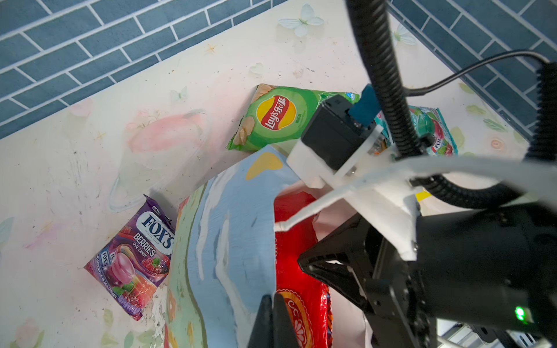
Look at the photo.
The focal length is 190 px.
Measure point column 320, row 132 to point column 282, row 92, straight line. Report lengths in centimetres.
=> 29.7
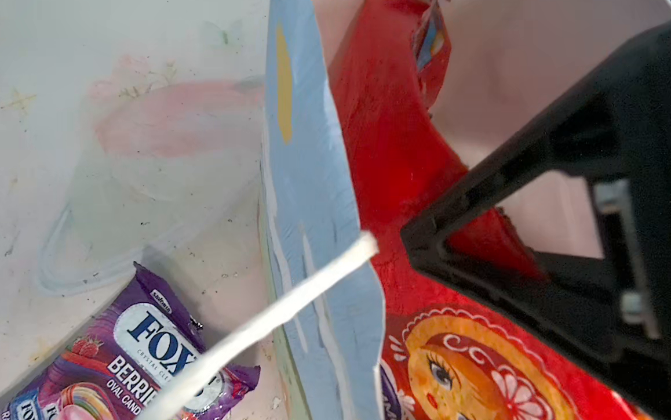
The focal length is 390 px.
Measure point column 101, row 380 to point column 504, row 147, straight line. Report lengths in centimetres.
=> 32.4
